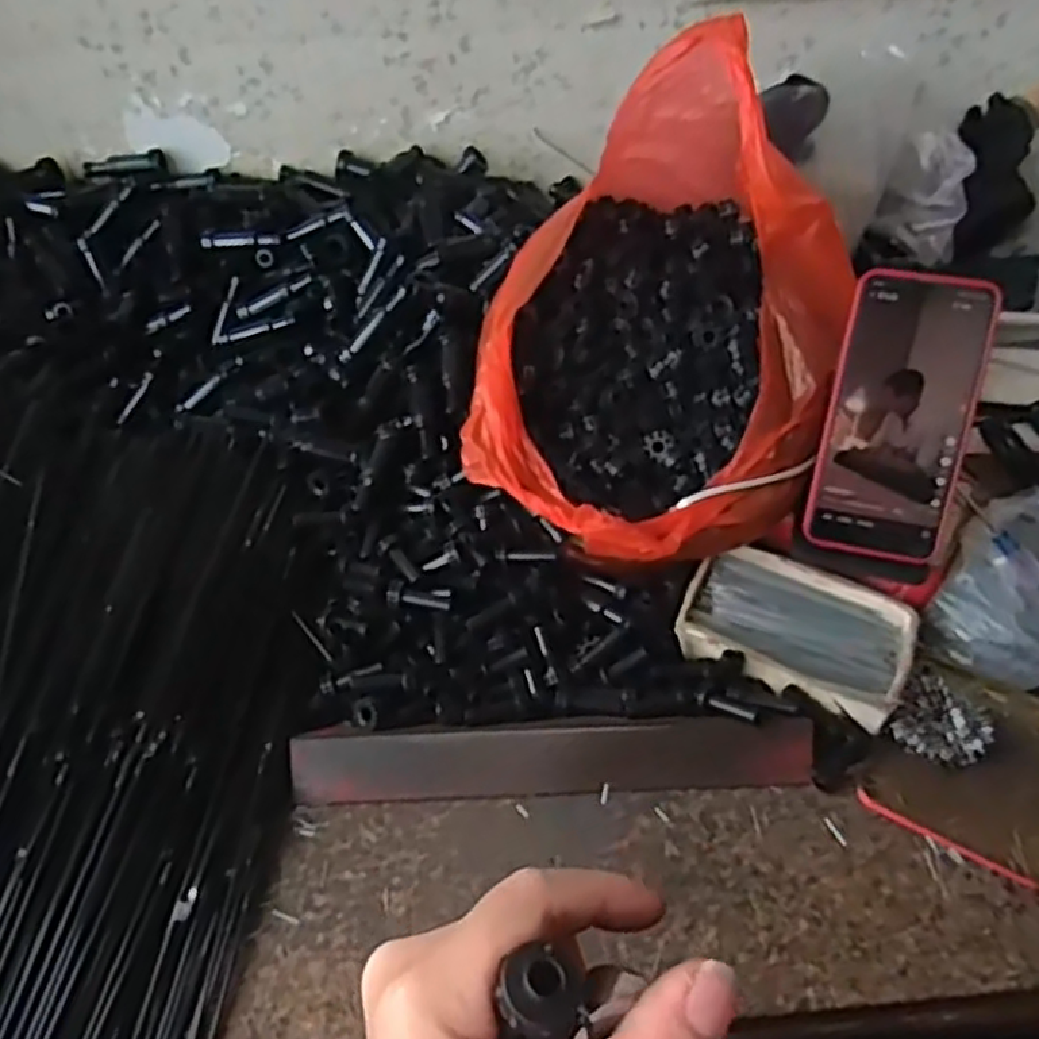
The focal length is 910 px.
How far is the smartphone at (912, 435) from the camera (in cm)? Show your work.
Edges: (935, 273), (867, 559)
Real size across the line of sight ≈ 17.2 cm
Size in the image = √((935 − 867)² + (559 − 273)²) = 294 px
Distance = focal length × real size / size in the image = 910 × 17.2 / 294 = 53.2 cm
